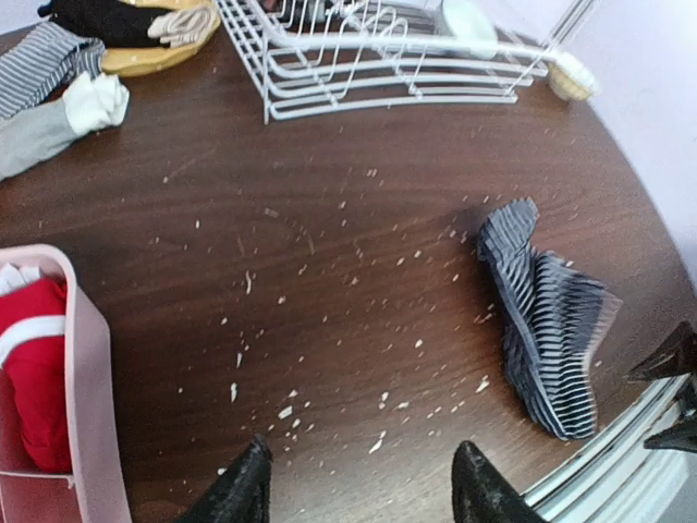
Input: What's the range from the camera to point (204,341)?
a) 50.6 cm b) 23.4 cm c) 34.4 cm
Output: b
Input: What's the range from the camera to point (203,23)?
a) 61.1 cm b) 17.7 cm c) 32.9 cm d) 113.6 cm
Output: c
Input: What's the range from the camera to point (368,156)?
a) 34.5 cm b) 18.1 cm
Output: a
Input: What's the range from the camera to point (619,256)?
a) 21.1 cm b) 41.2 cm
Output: b
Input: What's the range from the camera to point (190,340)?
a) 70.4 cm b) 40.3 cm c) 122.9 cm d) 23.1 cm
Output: d
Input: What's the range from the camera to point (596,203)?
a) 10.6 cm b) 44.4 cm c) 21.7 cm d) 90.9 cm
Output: b
